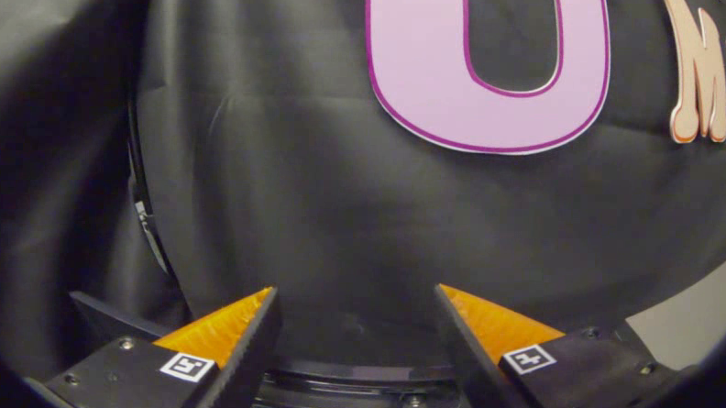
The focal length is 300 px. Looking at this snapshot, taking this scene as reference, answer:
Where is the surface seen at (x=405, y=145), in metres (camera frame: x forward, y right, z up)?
(0.290, 0.042, 0.066)

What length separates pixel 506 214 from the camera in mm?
303

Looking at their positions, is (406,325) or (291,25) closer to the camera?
(291,25)

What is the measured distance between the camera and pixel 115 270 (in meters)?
0.330

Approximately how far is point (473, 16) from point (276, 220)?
0.333 m

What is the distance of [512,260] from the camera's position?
32.4 centimetres

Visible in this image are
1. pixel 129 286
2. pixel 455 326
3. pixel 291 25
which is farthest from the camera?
pixel 129 286

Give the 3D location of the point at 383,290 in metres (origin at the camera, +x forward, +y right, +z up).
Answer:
(0.354, 0.025, -0.122)

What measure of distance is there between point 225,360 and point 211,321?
0.109 feet

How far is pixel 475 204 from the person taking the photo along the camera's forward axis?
30.4cm

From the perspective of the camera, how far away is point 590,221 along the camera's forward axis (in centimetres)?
29.1

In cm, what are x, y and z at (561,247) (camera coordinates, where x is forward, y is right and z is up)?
(31.0, 24.3, -6.9)

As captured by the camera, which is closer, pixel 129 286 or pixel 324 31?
pixel 324 31

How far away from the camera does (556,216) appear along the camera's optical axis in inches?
11.62

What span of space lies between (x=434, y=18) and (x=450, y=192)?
0.201 meters

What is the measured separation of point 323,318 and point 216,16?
447mm

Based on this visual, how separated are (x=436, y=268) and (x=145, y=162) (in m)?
0.407

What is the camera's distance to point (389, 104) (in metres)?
0.274

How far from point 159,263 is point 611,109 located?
0.645 meters

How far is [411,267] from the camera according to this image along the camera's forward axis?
1.118 ft

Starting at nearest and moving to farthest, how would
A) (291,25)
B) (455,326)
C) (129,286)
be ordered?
(455,326) → (291,25) → (129,286)

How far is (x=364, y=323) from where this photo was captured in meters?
0.369

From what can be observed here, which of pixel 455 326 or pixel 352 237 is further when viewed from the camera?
pixel 352 237
